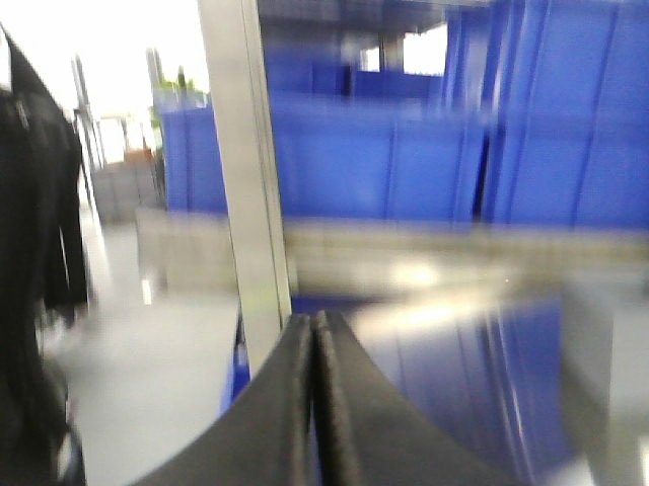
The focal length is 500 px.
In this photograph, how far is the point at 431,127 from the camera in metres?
0.692

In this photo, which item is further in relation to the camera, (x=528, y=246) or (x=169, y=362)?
(x=169, y=362)

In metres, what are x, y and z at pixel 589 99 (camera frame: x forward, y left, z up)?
(0.705, -0.384, 0.171)

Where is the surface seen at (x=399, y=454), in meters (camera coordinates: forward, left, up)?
(0.065, -0.011, -0.030)

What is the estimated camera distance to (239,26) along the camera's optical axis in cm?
55.0

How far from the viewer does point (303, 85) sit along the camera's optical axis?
1594 mm

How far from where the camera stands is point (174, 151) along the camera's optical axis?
0.690m

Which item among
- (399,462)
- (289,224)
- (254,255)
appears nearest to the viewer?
(399,462)

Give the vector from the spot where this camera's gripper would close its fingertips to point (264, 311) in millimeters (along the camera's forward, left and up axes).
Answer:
(508, 63, -83)

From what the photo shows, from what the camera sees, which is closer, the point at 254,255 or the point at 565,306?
the point at 565,306

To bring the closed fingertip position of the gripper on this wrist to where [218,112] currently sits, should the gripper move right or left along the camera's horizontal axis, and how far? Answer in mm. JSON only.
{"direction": "left", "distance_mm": 110}

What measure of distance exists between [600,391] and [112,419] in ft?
5.975

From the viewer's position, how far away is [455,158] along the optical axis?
714mm

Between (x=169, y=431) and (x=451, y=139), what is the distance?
4.991 feet

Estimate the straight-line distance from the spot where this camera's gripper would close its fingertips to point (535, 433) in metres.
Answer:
0.341

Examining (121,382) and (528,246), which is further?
(121,382)

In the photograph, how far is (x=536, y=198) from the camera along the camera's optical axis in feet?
2.412

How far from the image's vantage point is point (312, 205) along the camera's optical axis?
2.348 feet

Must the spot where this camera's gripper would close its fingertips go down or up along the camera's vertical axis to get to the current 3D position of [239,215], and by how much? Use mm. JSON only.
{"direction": "up", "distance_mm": 38}

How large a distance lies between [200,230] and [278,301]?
139 mm

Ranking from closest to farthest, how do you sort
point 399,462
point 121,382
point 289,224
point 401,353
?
point 399,462 → point 401,353 → point 289,224 → point 121,382

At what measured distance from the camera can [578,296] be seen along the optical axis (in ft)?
1.492

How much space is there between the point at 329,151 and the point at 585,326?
0.384m

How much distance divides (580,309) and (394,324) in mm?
201

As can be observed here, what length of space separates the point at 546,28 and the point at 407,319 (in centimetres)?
43.0

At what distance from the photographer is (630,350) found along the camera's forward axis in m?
0.404

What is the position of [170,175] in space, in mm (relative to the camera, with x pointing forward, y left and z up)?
(693, 198, 64)
